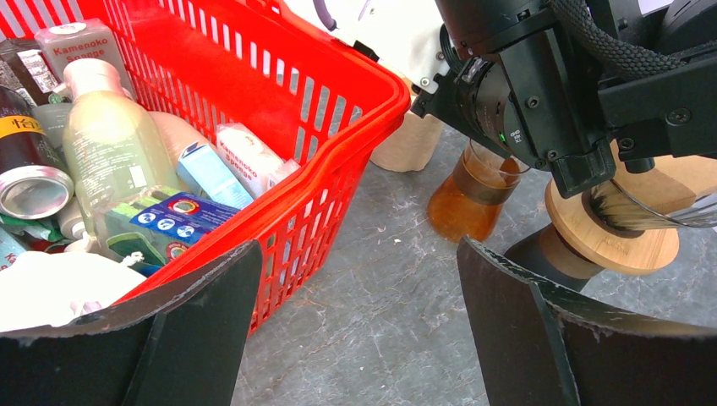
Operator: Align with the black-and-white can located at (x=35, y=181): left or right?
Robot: For the black-and-white can located at (x=35, y=181), it's left.
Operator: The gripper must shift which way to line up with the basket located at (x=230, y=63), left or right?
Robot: left
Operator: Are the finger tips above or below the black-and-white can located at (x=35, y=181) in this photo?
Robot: The finger tips appear below the black-and-white can located at (x=35, y=181) in the photo.
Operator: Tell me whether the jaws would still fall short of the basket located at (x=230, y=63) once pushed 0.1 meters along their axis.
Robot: Yes.
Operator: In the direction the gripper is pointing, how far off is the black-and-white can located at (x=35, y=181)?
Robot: Still 130 millimeters.
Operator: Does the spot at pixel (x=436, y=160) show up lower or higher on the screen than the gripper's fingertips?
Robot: The spot at pixel (x=436, y=160) is higher in the picture.
